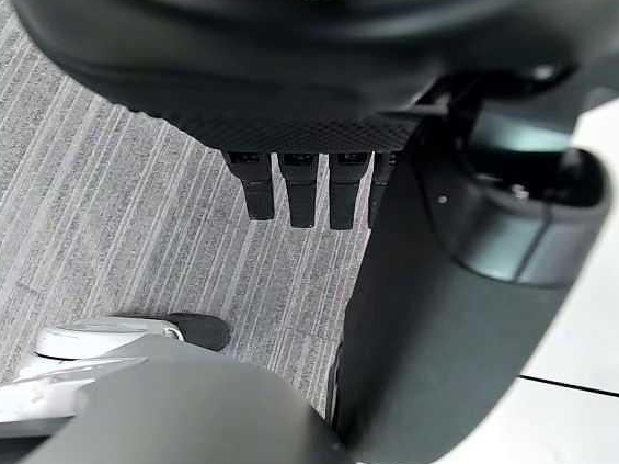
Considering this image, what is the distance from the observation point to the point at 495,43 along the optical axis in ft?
0.142

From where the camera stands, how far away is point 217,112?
65 millimetres

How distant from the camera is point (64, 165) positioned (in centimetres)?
58.3

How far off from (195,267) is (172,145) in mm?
234

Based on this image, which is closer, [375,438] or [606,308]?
[375,438]

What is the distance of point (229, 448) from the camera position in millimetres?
70

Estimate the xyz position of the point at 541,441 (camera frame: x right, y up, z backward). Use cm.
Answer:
(22.0, -19.8, -29.0)

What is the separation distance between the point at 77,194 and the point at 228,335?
0.352m

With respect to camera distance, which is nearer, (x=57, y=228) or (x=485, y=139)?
(x=485, y=139)

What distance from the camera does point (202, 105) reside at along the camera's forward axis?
0.204 feet

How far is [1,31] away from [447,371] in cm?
85.2

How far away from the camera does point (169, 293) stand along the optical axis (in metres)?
0.591

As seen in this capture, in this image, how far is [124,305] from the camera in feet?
1.873

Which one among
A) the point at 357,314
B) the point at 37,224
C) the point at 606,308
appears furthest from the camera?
the point at 37,224

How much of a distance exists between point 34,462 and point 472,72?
10.3 centimetres

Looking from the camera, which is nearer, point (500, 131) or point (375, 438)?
point (500, 131)

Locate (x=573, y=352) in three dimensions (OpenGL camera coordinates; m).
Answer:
(0.249, -0.114, -0.292)

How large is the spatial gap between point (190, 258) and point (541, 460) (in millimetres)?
568

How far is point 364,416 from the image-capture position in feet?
0.242

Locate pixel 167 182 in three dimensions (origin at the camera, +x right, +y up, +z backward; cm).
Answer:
(-26.3, 9.1, -62.5)

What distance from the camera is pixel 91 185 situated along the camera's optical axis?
58.9 cm

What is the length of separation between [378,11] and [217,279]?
611mm

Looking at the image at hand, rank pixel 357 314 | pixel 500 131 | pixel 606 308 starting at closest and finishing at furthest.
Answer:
pixel 500 131, pixel 357 314, pixel 606 308
